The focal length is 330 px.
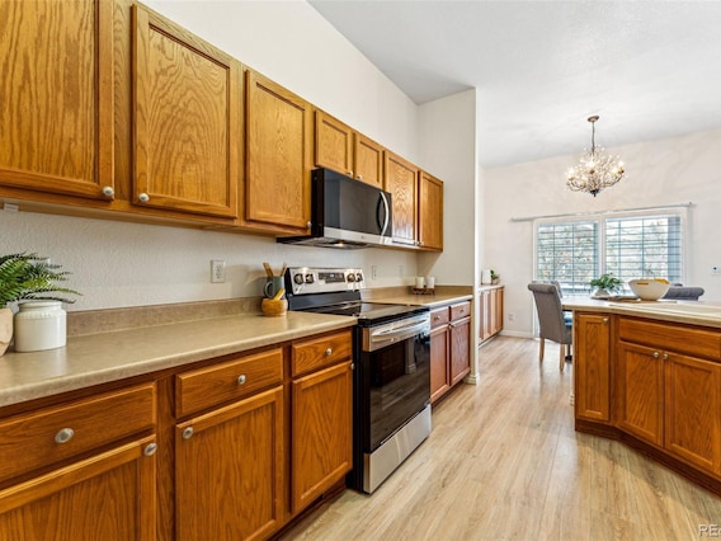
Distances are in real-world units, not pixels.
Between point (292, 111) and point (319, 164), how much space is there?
1.04ft

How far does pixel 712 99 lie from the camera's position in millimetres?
3388

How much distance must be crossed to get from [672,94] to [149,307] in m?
4.94

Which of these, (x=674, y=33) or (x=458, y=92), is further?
(x=458, y=92)

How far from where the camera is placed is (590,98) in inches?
135

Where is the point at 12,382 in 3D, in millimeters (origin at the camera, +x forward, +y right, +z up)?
(779, -778, -252)

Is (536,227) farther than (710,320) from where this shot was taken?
Yes

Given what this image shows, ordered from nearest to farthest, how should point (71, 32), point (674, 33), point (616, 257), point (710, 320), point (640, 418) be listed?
point (71, 32) < point (710, 320) < point (640, 418) < point (674, 33) < point (616, 257)

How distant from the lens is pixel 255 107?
1.66 meters

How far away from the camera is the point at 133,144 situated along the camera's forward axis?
1245 mm

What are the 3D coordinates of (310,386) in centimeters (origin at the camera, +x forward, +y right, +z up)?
(147, -22, -51)

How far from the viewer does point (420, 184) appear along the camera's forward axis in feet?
10.3

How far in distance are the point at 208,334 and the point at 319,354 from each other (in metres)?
0.47

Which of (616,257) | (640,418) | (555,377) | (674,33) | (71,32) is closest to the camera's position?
(71,32)

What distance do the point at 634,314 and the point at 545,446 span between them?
1.01 m

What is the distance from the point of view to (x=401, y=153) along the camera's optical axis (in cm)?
342

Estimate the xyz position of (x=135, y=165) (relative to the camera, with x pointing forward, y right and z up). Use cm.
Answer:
(125, -82, 38)

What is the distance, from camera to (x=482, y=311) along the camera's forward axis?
4642 millimetres

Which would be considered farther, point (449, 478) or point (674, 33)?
point (674, 33)

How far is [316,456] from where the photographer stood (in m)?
1.51

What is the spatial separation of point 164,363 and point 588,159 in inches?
186

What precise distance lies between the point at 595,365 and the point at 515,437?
73cm

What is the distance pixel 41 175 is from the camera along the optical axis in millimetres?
1043
